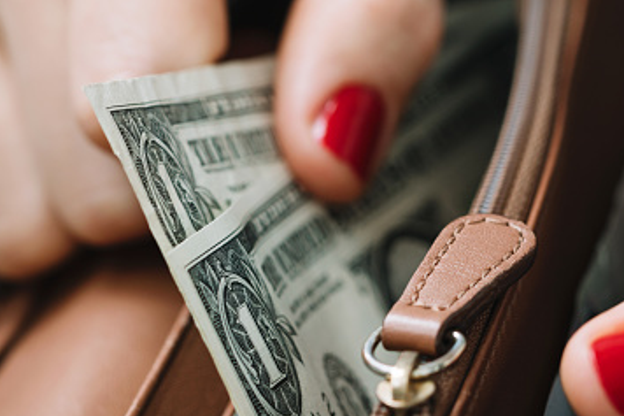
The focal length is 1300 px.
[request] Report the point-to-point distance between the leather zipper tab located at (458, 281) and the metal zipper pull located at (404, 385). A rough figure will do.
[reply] 16 mm.
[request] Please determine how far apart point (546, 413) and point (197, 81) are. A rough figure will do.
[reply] 75 mm.
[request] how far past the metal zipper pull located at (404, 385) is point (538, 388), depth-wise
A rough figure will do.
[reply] 28 mm.
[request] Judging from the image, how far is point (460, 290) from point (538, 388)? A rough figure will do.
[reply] 33 mm.
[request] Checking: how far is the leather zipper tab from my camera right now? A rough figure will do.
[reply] 165 mm.
